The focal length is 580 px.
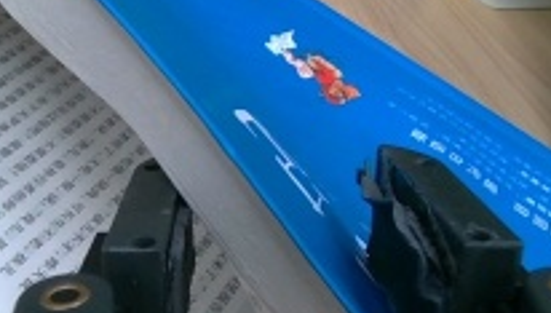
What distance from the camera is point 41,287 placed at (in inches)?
2.68

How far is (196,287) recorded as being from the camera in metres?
0.169

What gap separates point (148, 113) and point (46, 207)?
88 millimetres

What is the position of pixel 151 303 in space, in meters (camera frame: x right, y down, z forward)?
(-0.016, 0.019, 0.072)

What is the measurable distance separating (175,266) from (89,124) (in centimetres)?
12.4

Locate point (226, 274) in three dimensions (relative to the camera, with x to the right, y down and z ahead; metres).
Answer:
(-0.015, 0.035, 0.174)

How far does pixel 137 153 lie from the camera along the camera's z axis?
0.191 m

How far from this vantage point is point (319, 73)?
0.606 ft

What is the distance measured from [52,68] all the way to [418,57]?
16.2 centimetres

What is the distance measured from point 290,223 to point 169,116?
2.7cm

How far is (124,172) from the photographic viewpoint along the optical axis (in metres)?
0.185

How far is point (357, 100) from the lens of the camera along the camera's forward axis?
7.21 inches

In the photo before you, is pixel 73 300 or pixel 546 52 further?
pixel 546 52

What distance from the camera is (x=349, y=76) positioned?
0.625 feet

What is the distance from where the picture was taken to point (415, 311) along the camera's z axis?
0.280 ft

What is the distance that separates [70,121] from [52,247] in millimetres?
47

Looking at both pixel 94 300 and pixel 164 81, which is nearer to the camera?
pixel 94 300

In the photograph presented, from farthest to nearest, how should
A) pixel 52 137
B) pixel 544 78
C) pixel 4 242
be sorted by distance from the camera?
pixel 544 78 → pixel 52 137 → pixel 4 242

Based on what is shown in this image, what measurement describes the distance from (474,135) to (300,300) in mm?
124

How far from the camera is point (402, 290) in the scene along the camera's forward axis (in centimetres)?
9.0

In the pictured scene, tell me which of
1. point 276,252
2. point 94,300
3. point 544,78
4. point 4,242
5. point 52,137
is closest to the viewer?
point 94,300

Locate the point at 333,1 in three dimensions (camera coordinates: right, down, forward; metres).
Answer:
(0.027, -0.074, 0.278)

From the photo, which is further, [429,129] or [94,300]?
[429,129]
